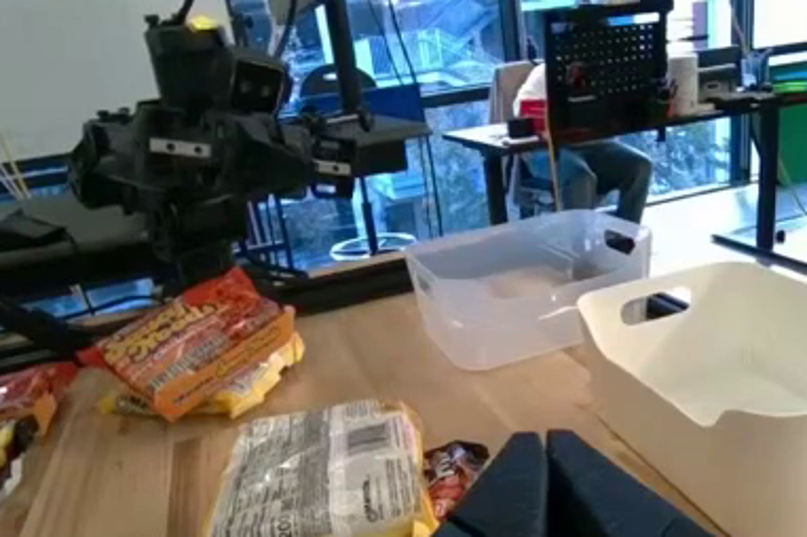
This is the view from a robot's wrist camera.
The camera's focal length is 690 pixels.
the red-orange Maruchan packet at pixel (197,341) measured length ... 127 millimeters
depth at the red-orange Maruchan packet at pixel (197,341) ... 538 millimeters
